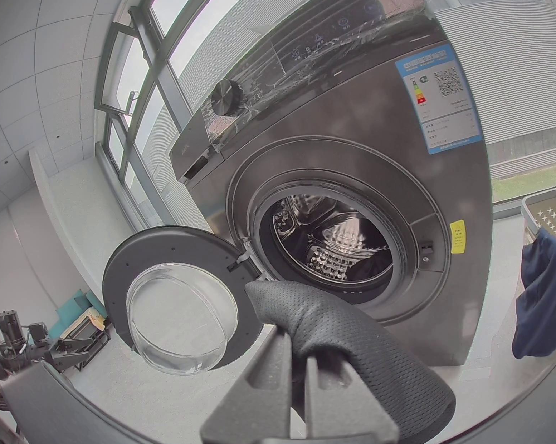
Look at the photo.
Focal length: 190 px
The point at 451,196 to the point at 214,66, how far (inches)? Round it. 59 in.
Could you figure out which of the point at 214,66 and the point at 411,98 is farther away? The point at 214,66.
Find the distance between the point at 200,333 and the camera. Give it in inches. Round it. 16 in.
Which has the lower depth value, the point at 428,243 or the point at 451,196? The point at 451,196.
